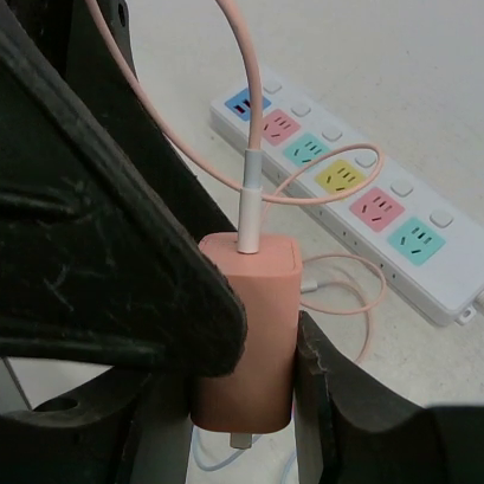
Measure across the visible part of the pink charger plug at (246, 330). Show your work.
Actual span ≈ 4.5 cm
Opposite edges: (241, 434), (251, 254)
Span in the image = √((251 - 241)² + (434 - 254)²) = 180 px
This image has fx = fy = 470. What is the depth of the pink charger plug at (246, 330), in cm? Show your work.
Depth = focal length × actual span / span in the image = 470 × 4.5 / 180 = 11.8 cm
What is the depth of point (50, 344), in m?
0.074
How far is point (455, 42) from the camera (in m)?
0.507
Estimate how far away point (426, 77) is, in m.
0.487
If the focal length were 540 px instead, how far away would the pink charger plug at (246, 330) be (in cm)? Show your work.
Depth = focal length × actual span / span in the image = 540 × 4.5 / 180 = 13.5 cm
